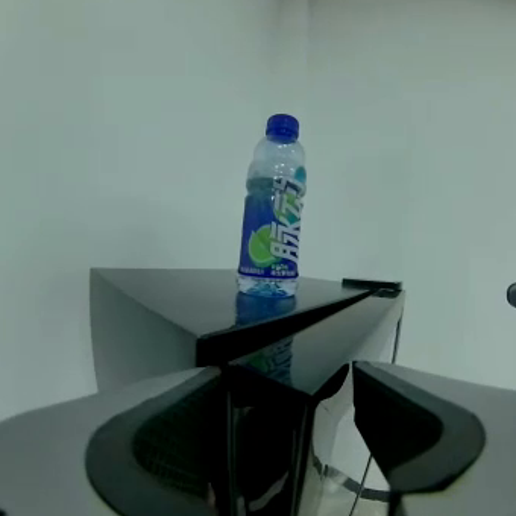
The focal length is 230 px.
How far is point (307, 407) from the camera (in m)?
0.075
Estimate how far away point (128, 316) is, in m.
0.157
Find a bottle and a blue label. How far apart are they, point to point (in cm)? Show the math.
Bottle: at (276, 172), depth ≈ 23.2 cm
Blue label: at (270, 225), depth ≈ 23.0 cm
Gap across the image ≈ 5.7 cm
Depth gap = 23.2 - 23.0 = 0.2 cm
Total distance = √(gap across the image² + depth gap²) = √(5.7² + 0.2²) = 5.7 cm
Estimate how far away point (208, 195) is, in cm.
59.6
